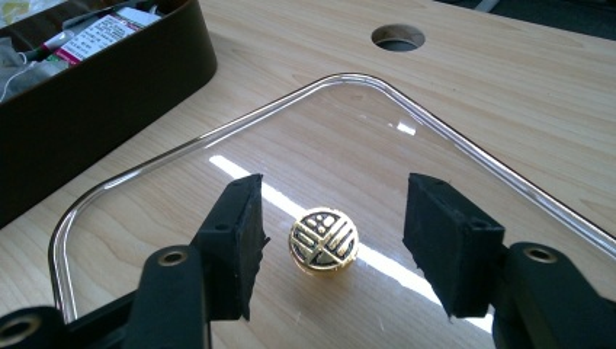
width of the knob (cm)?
approximately 3.1cm
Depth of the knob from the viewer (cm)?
approximately 14.6cm
